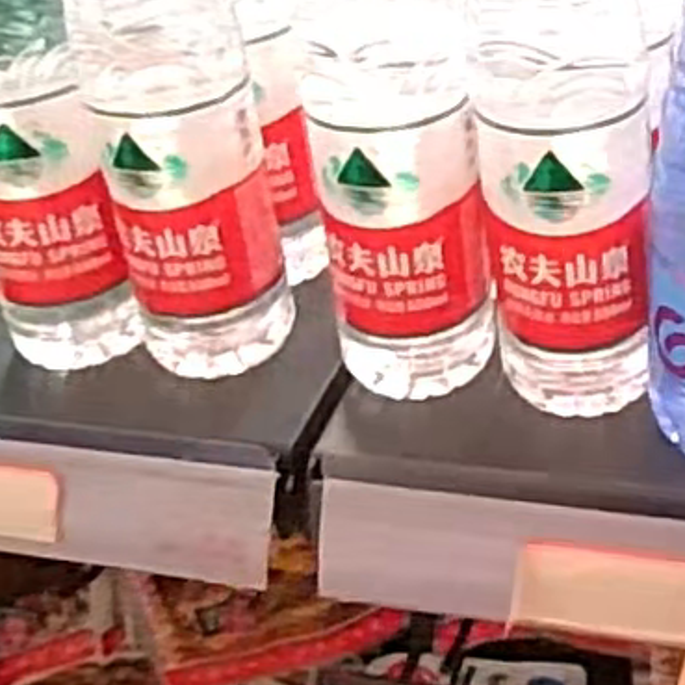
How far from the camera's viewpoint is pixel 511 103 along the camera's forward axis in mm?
368

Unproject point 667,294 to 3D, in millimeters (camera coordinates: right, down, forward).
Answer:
(110, -16, 375)

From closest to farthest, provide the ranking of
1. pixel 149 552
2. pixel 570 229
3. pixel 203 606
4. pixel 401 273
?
pixel 570 229
pixel 401 273
pixel 149 552
pixel 203 606

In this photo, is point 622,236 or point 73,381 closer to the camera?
point 622,236

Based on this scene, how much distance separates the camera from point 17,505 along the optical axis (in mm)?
479

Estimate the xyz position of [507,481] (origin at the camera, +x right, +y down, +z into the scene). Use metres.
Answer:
(0.065, 0.053, 0.446)

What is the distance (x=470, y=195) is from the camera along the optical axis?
1.353 feet

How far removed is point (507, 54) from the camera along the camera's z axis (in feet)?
1.19

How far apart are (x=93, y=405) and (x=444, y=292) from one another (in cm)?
16.8

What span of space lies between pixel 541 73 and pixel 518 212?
5.1 centimetres

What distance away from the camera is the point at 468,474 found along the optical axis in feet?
1.46

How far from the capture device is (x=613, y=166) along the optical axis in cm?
37.1

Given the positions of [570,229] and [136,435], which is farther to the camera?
[136,435]

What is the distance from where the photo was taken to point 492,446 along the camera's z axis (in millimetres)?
448

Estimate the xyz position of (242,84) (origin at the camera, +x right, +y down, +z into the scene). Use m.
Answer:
(-0.039, -0.100, 0.438)

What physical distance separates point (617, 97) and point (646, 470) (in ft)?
0.52

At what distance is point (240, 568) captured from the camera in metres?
0.46

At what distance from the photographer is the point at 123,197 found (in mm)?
450

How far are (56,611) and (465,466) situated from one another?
0.49 metres

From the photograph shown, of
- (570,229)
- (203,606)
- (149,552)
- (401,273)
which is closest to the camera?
(570,229)

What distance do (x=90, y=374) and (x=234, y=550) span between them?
112 millimetres

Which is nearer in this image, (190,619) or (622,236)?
(622,236)

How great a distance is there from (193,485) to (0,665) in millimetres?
454
